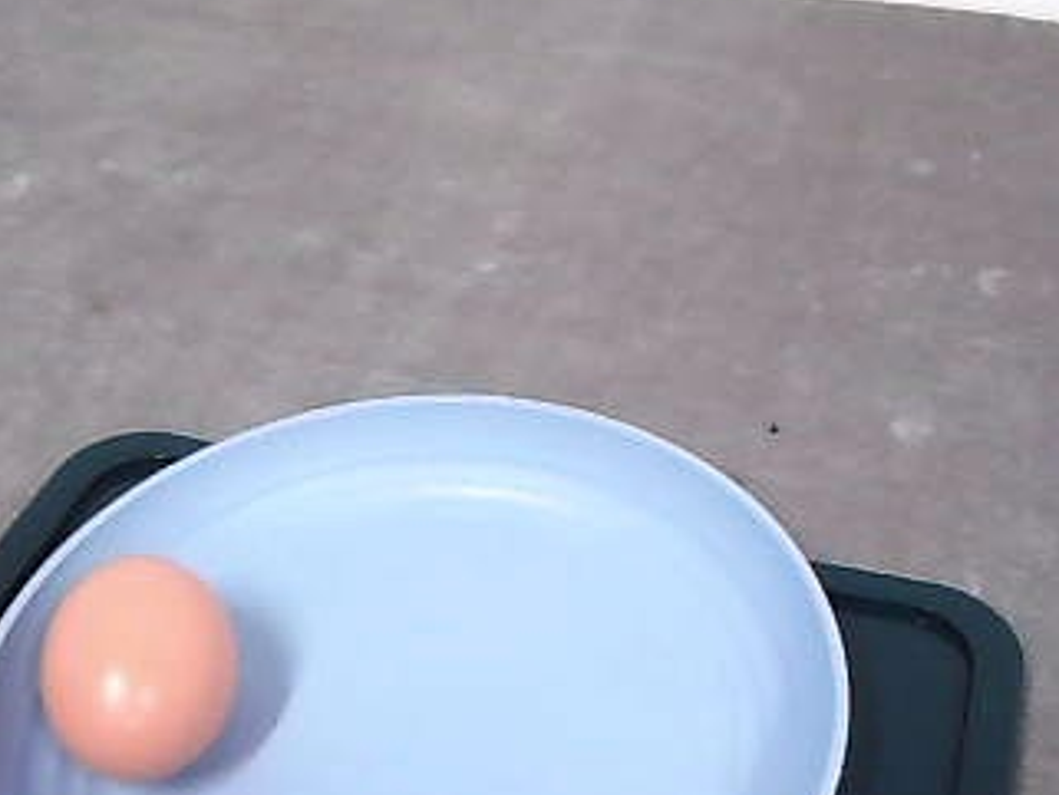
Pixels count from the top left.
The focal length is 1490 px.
The z-distance from the camera to the light blue plate is 37.5 cm.
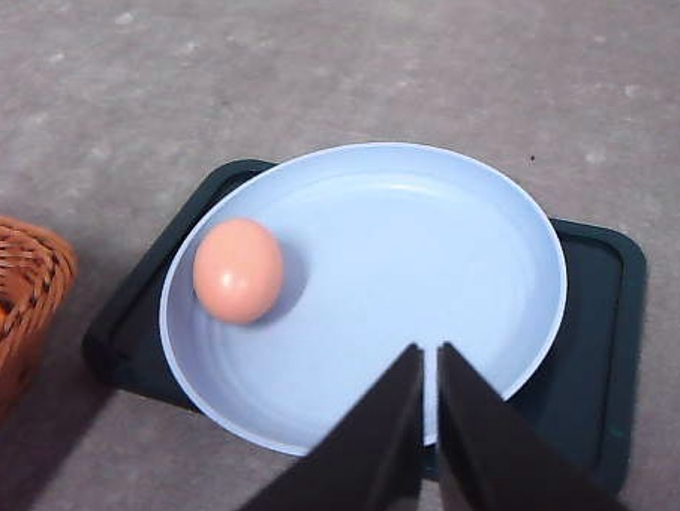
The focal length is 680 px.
The z-distance from the camera to the black tray is 31.4 cm.
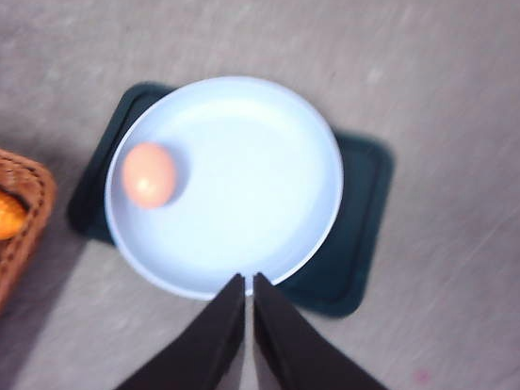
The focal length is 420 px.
The z-distance from the camera to the egg is 34.7 cm.
